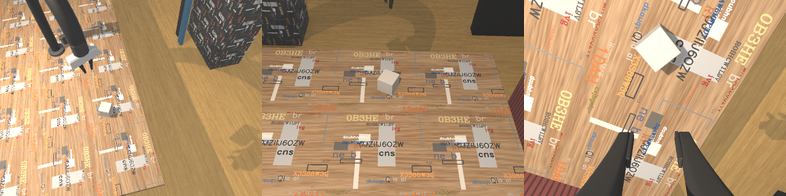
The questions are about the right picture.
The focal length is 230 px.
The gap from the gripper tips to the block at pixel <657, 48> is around 24.5 centimetres.
